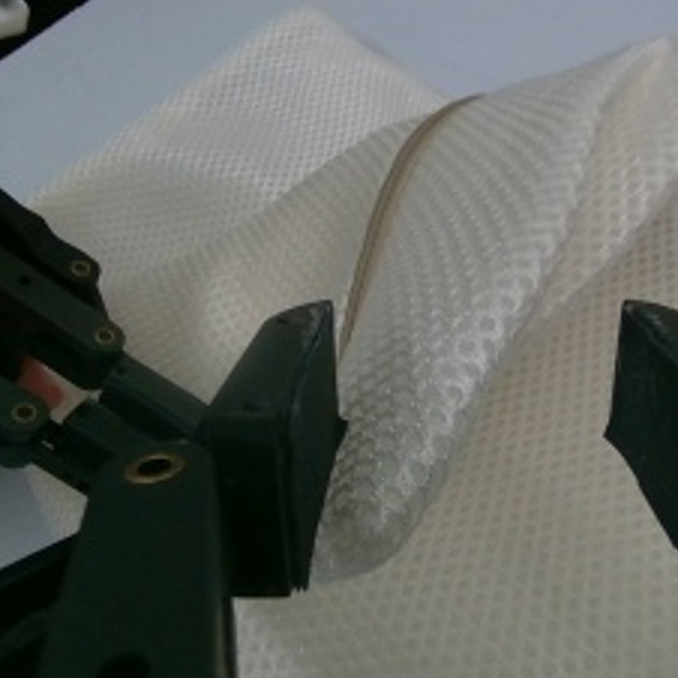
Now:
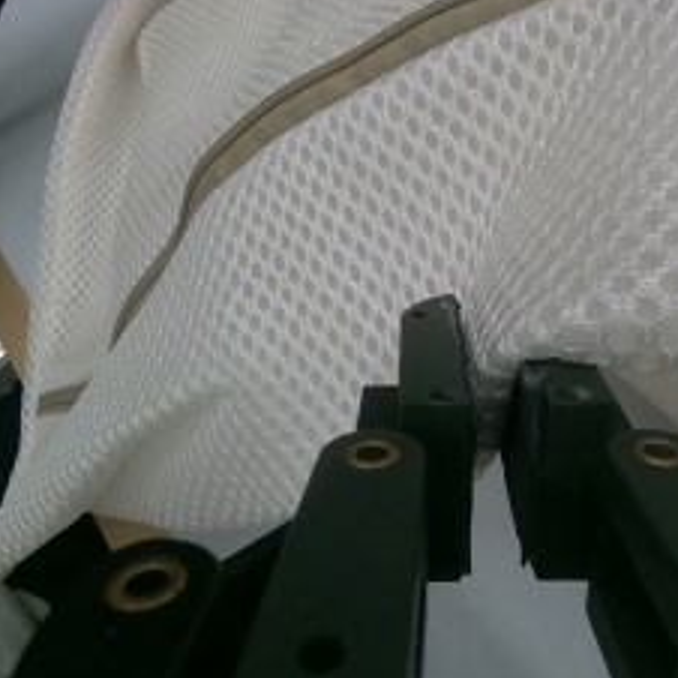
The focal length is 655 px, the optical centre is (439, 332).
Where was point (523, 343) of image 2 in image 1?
moved
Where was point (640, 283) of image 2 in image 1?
moved
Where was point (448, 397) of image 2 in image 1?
on the gripper
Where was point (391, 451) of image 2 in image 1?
on the gripper
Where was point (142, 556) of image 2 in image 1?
on the gripper
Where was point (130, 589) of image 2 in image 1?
on the gripper
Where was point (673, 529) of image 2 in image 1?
on the gripper
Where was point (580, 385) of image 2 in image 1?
on the gripper
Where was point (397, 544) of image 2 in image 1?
on the gripper
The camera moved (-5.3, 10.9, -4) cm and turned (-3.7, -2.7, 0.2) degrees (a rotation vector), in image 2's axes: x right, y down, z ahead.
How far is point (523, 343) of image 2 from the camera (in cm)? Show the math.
Same point in image 1: it moved, so can't triangulate
Depth ≈ 9.5 cm
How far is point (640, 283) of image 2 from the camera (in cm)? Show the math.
Same point in image 1: it moved, so can't triangulate
Depth ≈ 9.0 cm
